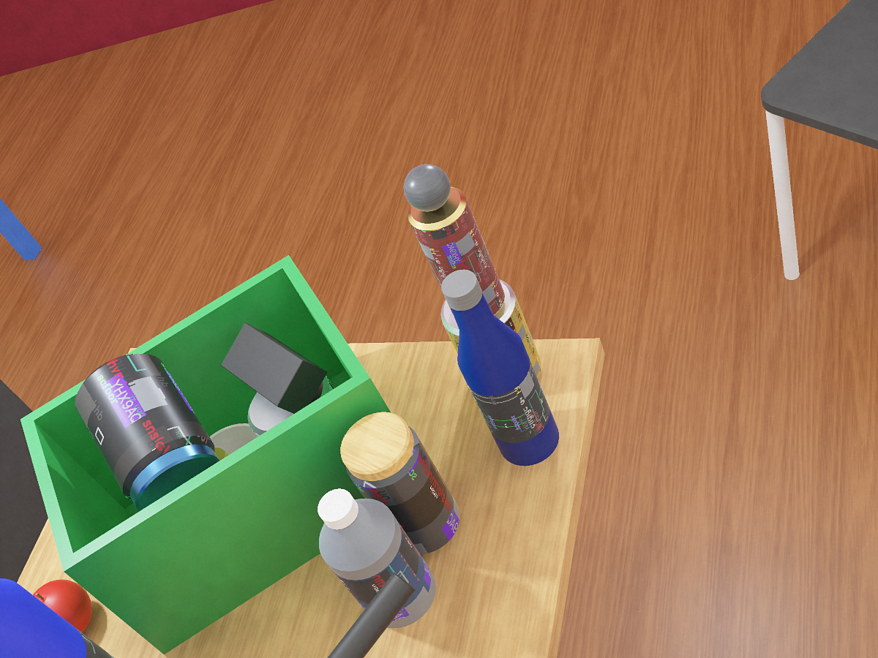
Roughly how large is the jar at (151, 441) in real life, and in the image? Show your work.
Physical size ≈ 13.0 cm
Endpoints: (103, 364), (179, 485)
Apparent size = √((179 − 103)² + (485 − 364)²) = 143 px
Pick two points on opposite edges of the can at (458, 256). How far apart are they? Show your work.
Physical size ≈ 5.2 cm
Endpoints: (431, 270), (484, 245)
Apparent size = √((484 − 431)² + (270 − 245)²) = 59 px
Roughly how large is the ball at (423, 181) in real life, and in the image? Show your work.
Physical size ≈ 3.9 cm
Endpoints: (416, 166), (437, 208)
Apparent size = √((437 − 416)² + (208 − 166)²) = 47 px
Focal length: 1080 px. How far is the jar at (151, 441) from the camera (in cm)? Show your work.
Distance from the camera = focal length × physical size / apparent size = 1080 × 13.0 / 143 = 98.2 cm
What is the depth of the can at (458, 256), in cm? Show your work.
Distance from the camera = focal length × physical size / apparent size = 1080 × 5.2 / 59 = 95.2 cm
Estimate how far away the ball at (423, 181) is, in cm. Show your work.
Distance from the camera = focal length × physical size / apparent size = 1080 × 3.9 / 47 = 89.6 cm
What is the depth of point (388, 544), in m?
0.88
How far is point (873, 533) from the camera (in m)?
1.75
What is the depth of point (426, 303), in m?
2.40
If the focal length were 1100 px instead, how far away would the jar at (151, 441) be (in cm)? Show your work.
Distance from the camera = focal length × physical size / apparent size = 1100 × 13.0 / 143 = 100.0 cm
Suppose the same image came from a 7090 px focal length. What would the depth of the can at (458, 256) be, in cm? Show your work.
Distance from the camera = focal length × physical size / apparent size = 7090 × 5.2 / 59 = 624.9 cm
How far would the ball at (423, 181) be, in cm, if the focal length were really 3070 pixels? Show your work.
Distance from the camera = focal length × physical size / apparent size = 3070 × 3.9 / 47 = 254.7 cm
